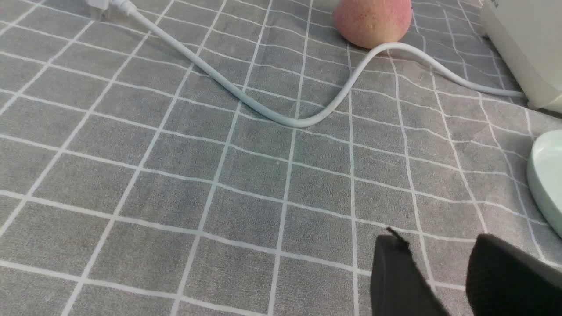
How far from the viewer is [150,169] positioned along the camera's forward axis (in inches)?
9.19

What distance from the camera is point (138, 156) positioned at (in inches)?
9.40

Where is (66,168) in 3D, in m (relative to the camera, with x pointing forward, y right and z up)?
(0.220, -0.119, -0.003)

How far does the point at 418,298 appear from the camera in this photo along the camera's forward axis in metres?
0.09

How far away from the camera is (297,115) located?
310mm

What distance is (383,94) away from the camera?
0.37 m

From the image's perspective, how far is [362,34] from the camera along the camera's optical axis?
15.73 inches

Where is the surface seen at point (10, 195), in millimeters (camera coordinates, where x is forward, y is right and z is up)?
(197, -135, -16)

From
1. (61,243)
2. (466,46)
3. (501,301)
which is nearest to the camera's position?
(501,301)

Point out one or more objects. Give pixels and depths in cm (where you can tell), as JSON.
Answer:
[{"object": "smooth white cord", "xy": [280, 119]}, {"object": "bread machine", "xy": [527, 44], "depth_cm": 44.5}, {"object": "grey coffee table", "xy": [175, 175], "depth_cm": 23.3}, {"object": "fuzzy pink peach", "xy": [373, 22], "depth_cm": 39.0}, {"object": "plate", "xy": [548, 175]}]

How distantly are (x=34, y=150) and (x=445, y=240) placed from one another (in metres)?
0.25

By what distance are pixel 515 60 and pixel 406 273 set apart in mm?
458

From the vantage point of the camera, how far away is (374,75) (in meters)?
0.39

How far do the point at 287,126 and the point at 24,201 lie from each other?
170 mm

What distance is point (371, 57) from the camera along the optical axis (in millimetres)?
397

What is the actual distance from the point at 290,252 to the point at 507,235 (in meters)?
0.16

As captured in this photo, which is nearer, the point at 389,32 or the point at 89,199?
the point at 89,199

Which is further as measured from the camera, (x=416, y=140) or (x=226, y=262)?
(x=416, y=140)
